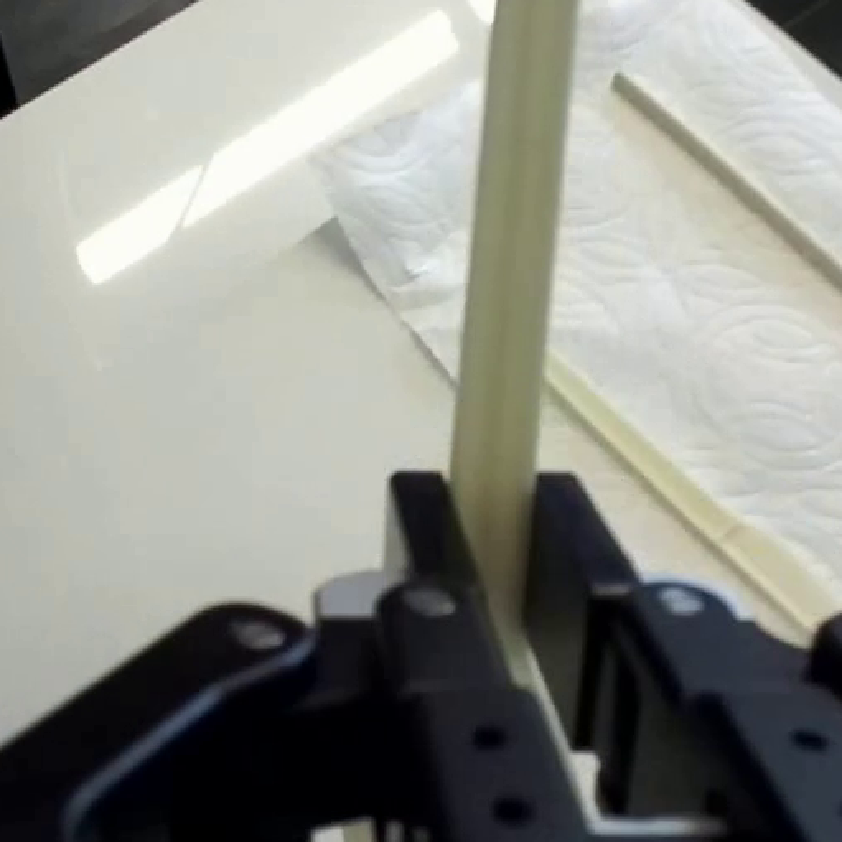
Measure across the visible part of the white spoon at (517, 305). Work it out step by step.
True span ≈ 1.0 cm
Edges: (466, 302), (549, 307)
Span in the image = √((549 − 466)² + (307 − 302)²) = 83 px
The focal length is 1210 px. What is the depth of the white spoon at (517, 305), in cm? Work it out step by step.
Distance from the camera = focal length × true span ÷ span in the image = 1210 × 1.0 ÷ 83 = 14.6 cm
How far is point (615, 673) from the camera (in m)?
0.131
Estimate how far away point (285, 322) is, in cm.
39.1
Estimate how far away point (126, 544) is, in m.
0.361
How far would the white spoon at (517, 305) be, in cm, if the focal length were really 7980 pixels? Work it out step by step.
Distance from the camera = focal length × true span ÷ span in the image = 7980 × 1.0 ÷ 83 = 96.1 cm
